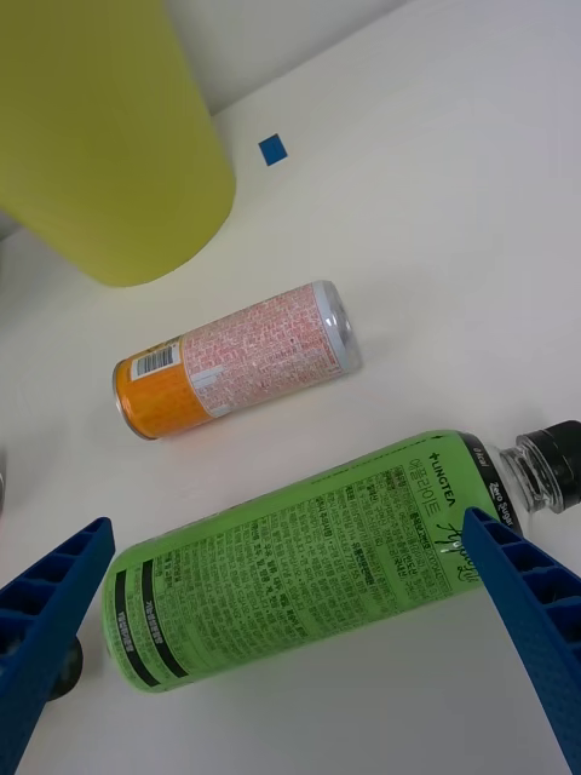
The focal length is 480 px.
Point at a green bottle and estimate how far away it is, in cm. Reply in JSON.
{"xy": [303, 556], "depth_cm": 17.4}
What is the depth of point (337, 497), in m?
0.180
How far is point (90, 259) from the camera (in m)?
0.357
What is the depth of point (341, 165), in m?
0.361
